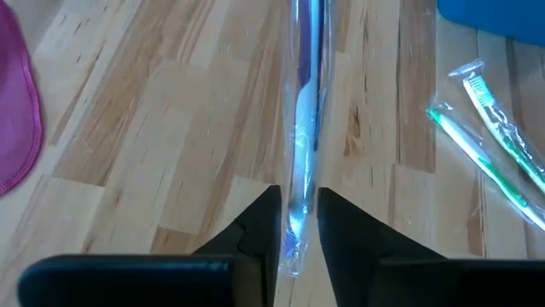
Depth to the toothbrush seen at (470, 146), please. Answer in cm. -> About 25.8 centimeters.
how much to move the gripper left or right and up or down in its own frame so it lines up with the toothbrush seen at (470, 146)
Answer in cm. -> Go 17.5 centimeters to the right and 2.4 centimeters down.
